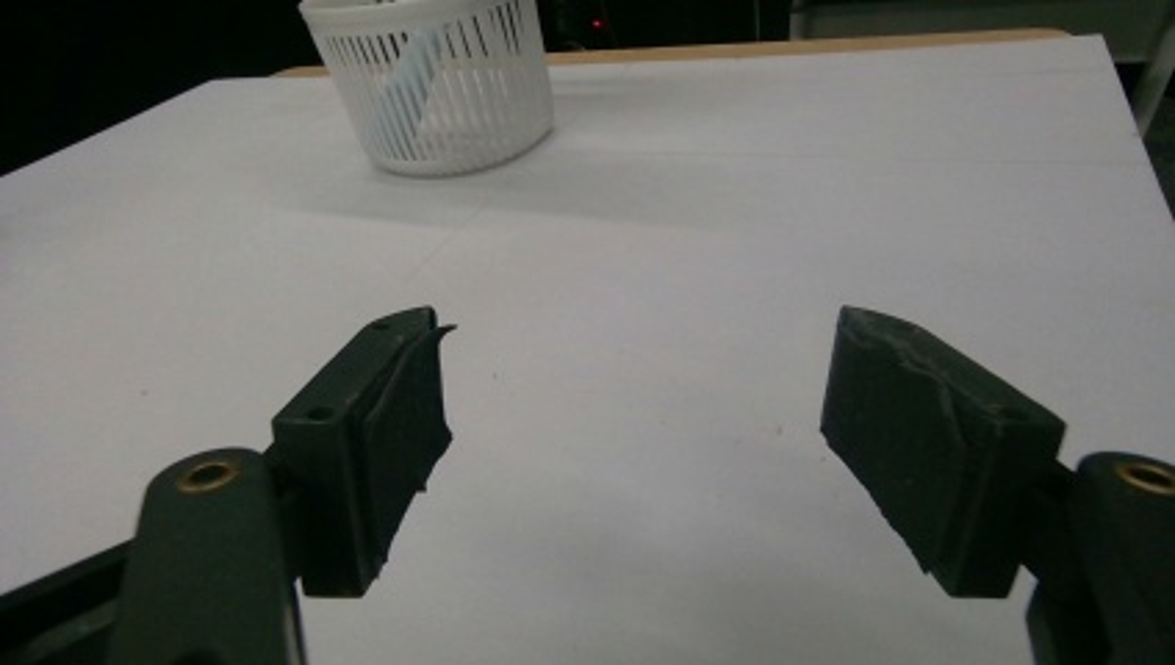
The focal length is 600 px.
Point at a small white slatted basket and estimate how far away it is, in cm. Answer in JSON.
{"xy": [433, 62], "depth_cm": 30.1}
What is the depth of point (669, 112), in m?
0.366
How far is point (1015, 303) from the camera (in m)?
0.194
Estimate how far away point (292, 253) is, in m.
0.312
